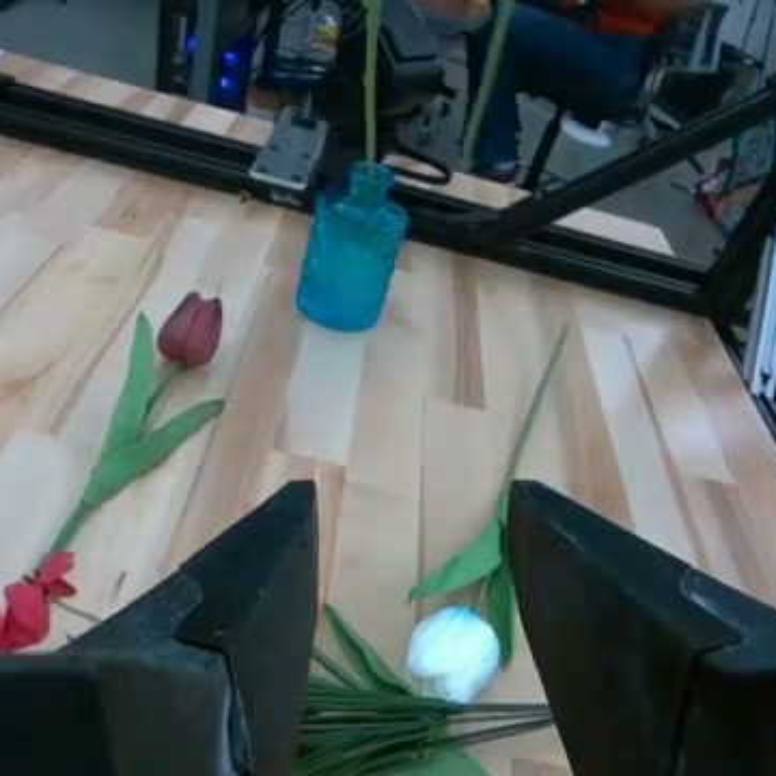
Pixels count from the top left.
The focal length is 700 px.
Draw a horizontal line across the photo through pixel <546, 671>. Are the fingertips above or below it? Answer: Above
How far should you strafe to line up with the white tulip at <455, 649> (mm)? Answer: 34 mm to the right
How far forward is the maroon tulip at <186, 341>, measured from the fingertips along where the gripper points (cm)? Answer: 29.9 cm
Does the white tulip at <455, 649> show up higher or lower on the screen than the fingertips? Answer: Lower
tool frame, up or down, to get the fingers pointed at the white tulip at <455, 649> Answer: Down
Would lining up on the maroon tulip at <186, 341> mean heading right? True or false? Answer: False
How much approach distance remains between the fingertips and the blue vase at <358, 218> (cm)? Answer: 38.0 cm
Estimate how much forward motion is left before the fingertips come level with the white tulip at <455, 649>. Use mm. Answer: 144 mm
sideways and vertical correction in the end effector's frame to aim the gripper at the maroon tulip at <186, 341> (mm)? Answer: 107 mm to the left / 55 mm down
